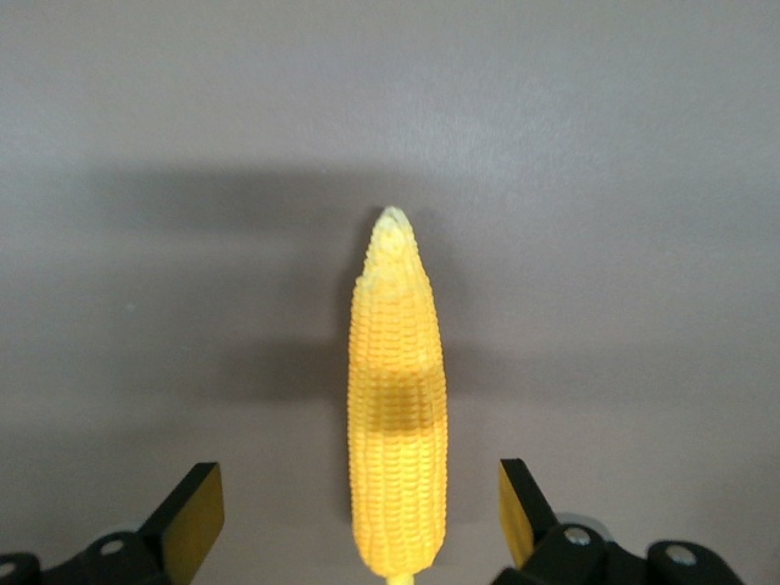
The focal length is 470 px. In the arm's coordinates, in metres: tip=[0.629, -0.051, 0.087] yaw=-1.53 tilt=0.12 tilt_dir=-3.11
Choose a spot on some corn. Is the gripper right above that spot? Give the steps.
Corn: pixel (396, 402)
Where the gripper would land: (367, 404)
Error right in the picture: about 0.013 m
Error up in the picture: about 0.001 m
Picture right, in the arm's axes = (cos(yaw), sin(yaw)) = (cos(-1.53), sin(-1.53)) = (0.041, -0.999)
Picture up, in the arm's axes = (-sin(yaw), cos(yaw)) = (0.999, 0.041)
Move = error right * picture right + error up * picture up = 0.013 * (0.041, -0.999) + 0.001 * (0.999, 0.041) = (0.002, -0.013) m
Goal = tip + move = (0.629, -0.051) + (0.002, -0.013) = (0.631, -0.064) m
Distance to move = sqrt(0.002^2 + (-0.013)^2) = 0.013 m
Lined up (within 0.02 m)? 0.013 < 0.02, so yes
